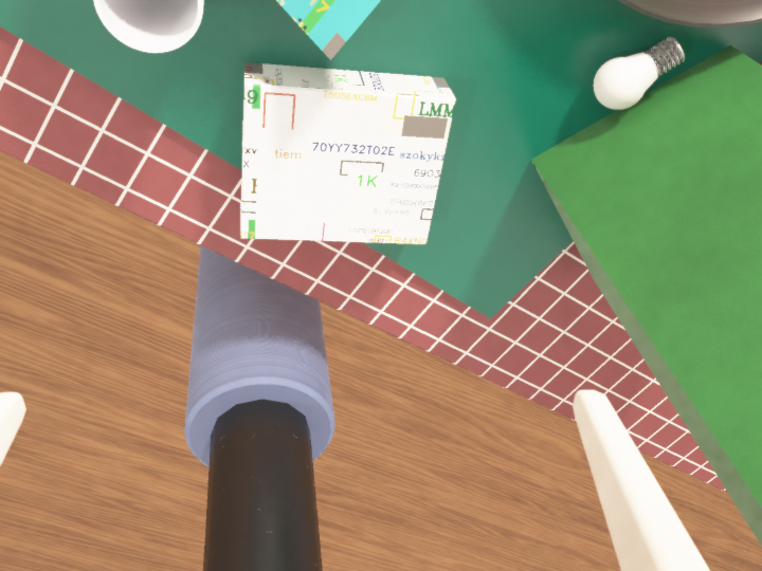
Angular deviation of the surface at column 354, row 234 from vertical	90°
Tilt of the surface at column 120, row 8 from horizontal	89°
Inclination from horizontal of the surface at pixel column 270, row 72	90°
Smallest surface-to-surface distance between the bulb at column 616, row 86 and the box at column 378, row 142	7 cm
